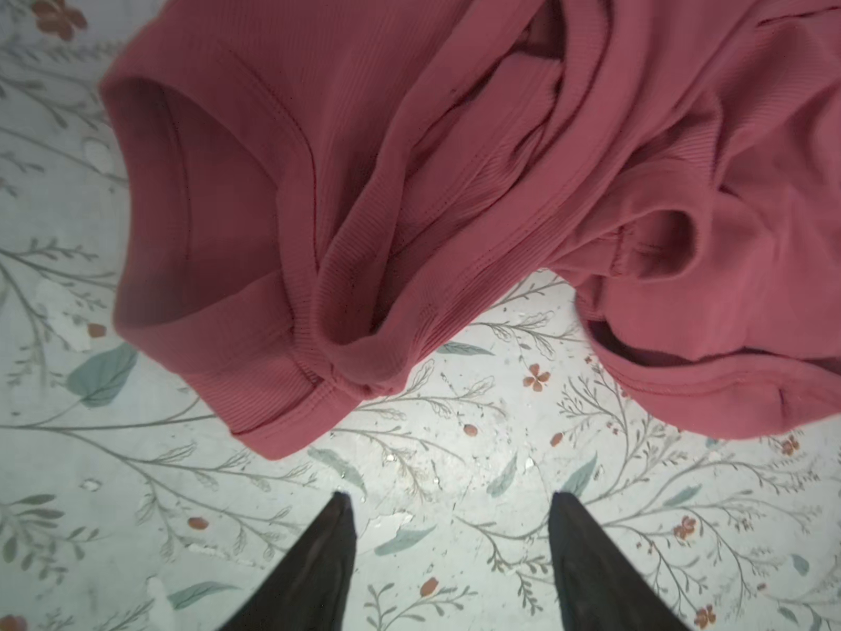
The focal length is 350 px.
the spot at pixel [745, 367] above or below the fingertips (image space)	Above
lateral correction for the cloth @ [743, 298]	Right
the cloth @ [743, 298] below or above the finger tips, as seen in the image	Above
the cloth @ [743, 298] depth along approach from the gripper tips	8.5 centimeters
